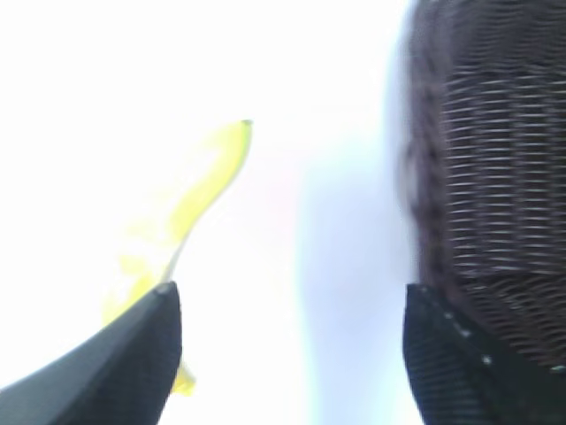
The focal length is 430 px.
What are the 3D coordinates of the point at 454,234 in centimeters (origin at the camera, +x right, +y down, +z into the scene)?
(10.5, 2.1, 27.3)

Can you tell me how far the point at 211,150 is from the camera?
27.8 centimetres

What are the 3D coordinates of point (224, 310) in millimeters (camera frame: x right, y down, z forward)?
(-40, 72, 284)

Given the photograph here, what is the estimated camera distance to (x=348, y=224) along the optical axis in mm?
284

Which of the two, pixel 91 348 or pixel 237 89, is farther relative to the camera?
pixel 237 89

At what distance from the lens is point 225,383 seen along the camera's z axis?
0.937ft

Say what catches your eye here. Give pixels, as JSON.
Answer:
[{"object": "basket wall", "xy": [496, 177]}]

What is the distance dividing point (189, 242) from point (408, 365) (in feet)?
0.627

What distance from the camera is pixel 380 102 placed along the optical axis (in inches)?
11.00

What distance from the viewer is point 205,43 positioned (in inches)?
10.89

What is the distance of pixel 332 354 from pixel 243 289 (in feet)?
0.240

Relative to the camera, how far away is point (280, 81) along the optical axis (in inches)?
10.93

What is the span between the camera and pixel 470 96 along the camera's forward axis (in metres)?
0.268

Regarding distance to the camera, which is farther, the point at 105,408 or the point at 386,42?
the point at 386,42

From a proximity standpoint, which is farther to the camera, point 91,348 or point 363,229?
point 363,229

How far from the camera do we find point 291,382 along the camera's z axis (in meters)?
0.289

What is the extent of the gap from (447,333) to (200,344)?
0.222m

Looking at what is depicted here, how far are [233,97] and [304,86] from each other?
0.046m
